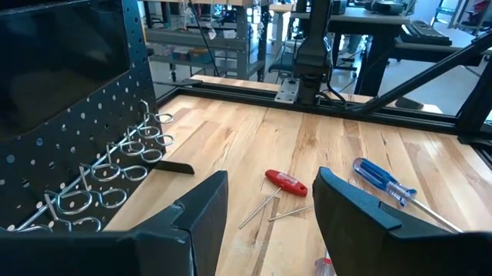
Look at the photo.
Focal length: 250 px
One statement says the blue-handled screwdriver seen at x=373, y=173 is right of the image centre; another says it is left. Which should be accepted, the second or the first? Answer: The first.
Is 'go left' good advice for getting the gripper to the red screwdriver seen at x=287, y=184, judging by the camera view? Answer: No.
